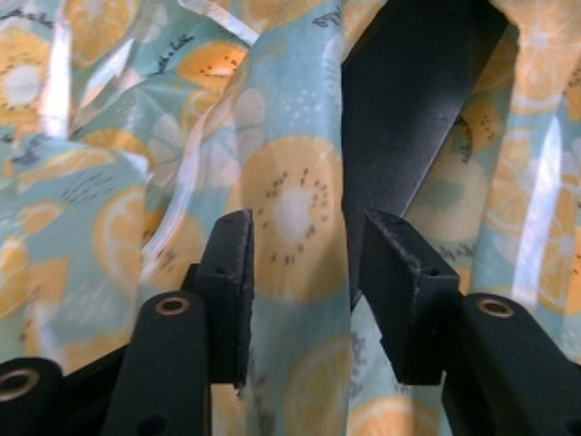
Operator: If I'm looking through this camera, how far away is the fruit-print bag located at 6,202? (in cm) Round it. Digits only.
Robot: 15
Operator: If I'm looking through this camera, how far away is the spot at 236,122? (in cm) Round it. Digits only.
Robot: 14
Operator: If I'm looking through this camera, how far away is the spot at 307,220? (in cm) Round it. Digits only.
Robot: 10
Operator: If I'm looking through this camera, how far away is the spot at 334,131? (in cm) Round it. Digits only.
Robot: 12
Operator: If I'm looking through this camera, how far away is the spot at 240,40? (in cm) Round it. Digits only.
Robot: 21
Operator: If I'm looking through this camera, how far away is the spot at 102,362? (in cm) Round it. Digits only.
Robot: 6
